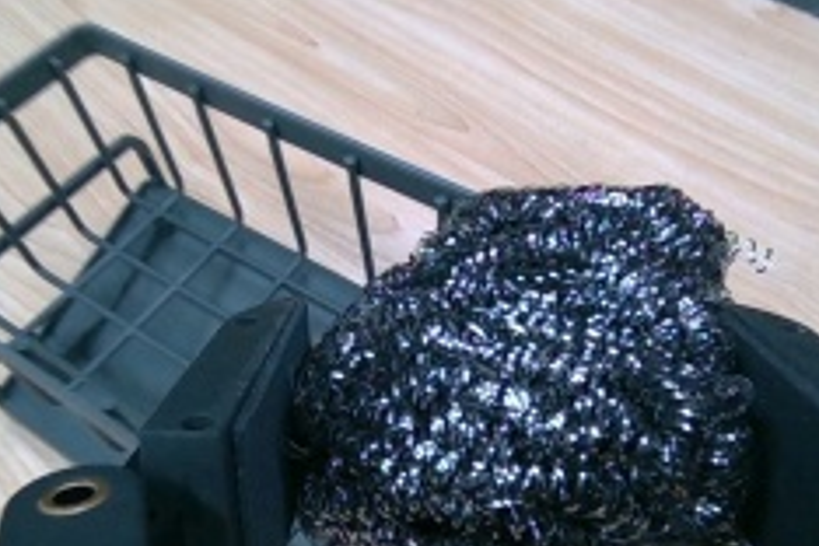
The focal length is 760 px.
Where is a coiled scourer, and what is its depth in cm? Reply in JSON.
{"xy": [523, 400], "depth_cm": 7.6}
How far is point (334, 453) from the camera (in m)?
0.083
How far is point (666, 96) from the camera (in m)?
0.349
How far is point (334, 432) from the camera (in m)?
0.083
